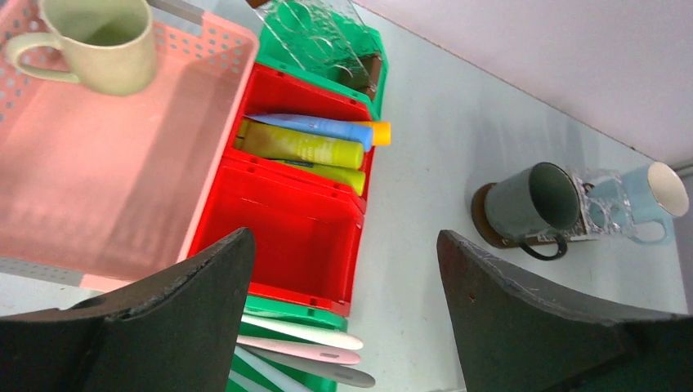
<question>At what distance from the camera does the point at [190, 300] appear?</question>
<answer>0.091 metres</answer>
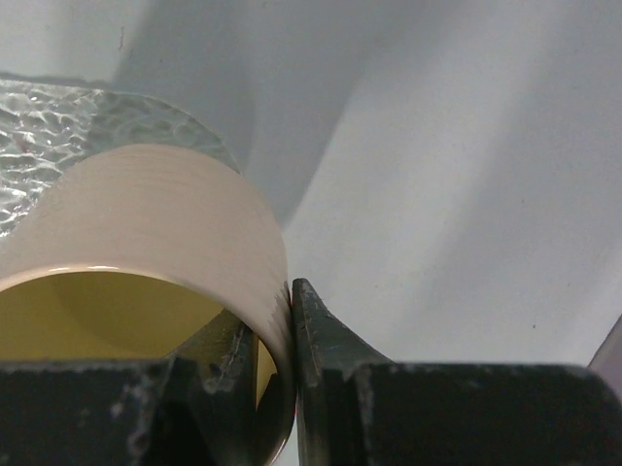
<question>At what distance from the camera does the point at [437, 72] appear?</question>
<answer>0.213 metres</answer>
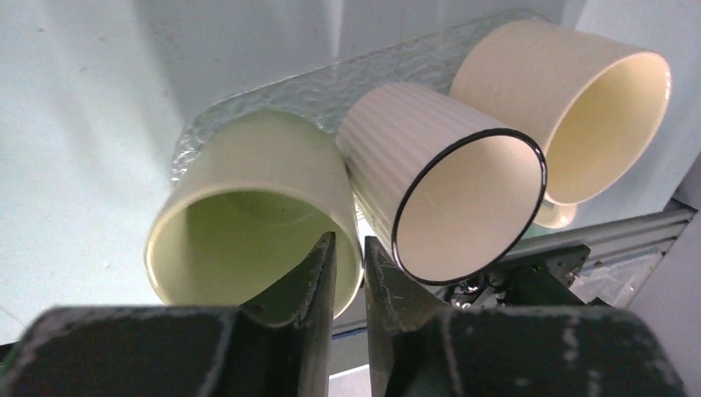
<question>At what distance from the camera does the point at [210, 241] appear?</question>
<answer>0.180 metres</answer>
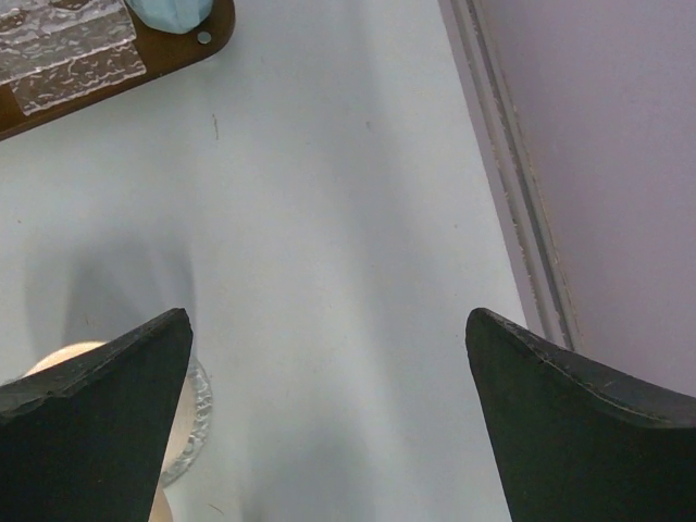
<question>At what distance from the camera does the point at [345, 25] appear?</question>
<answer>0.456 metres</answer>
